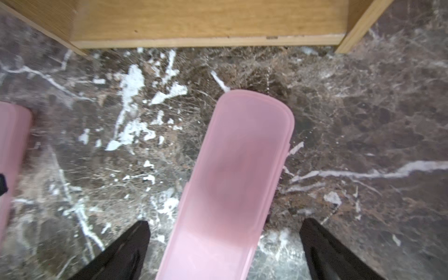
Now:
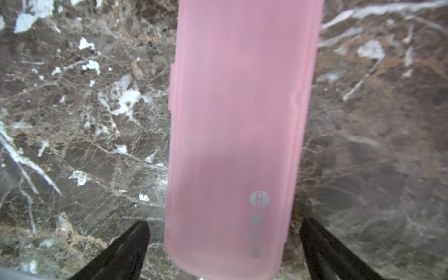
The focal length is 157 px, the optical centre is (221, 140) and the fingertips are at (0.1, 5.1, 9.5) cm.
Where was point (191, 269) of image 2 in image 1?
out of view
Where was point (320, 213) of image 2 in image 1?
out of view
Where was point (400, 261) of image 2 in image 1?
out of view
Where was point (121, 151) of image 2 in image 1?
[160, 239]
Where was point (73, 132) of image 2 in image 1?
[129, 220]
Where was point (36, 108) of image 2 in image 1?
[108, 200]
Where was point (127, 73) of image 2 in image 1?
[172, 187]
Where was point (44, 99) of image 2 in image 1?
[115, 194]
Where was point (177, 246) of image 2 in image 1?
out of view
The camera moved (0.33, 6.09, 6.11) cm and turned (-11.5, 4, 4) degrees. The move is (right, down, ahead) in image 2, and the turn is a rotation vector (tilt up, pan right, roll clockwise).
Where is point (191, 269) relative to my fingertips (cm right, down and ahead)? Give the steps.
Same point in image 1: out of view, so can't triangulate
Estimated depth ≈ 11.2 cm
Right of the camera ≈ -2.2 cm
Down from the camera ≈ 8.6 cm
Offset = (right, down, depth) − fingertips = (-2.2, 8.6, 11.2) − (0.1, 5.1, 9.5) = (-2.3, 3.5, 1.7) cm
If I closed now, would that point be between the fingertips? no
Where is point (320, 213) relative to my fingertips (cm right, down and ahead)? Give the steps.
Same point in image 1: out of view, so can't triangulate
Estimated depth ≈ 10.4 cm
Right of the camera ≈ 6.5 cm
Down from the camera ≈ 4.5 cm
Offset = (right, down, depth) − fingertips = (6.5, 4.5, 10.4) − (0.1, 5.1, 9.5) = (6.4, -0.6, 0.9) cm
If I closed now, would that point be between the fingertips? no
